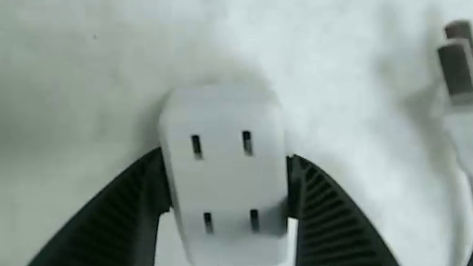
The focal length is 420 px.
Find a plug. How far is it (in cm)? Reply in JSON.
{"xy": [221, 131], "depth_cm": 10.3}
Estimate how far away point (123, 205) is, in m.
0.10
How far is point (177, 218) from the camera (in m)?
0.12
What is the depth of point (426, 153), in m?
0.12
